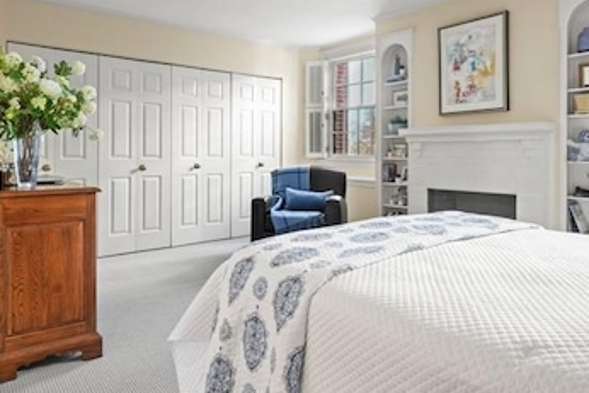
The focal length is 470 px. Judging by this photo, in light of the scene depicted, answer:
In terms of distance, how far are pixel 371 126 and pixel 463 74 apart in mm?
1666

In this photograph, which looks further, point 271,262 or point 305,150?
point 305,150

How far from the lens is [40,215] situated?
2404mm

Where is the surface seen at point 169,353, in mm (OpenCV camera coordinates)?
(-664, 828, 2677)

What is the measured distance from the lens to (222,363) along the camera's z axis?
177cm

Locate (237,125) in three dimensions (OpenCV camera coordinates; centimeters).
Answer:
(-70, -91, 591)

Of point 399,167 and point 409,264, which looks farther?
point 399,167

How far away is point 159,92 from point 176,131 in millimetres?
475

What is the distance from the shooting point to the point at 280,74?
6.17m

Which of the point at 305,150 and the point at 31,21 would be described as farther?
the point at 305,150

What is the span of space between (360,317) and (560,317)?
494 mm

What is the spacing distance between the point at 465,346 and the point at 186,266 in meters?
3.80

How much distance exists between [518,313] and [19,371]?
236 cm

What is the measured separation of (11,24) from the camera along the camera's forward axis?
172 inches

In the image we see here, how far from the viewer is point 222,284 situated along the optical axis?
1892 mm

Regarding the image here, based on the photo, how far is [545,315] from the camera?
115 centimetres

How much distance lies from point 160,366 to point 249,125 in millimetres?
3921

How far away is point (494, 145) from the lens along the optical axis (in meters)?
3.88

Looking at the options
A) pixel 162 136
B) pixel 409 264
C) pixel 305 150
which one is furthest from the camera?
pixel 305 150

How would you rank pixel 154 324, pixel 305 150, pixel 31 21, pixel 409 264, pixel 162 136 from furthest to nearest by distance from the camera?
pixel 305 150 > pixel 162 136 > pixel 31 21 > pixel 154 324 > pixel 409 264

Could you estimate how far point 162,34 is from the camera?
17.0 ft

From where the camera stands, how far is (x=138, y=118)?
16.8 ft

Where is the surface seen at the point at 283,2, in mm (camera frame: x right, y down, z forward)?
(-101, -1879, 4411)
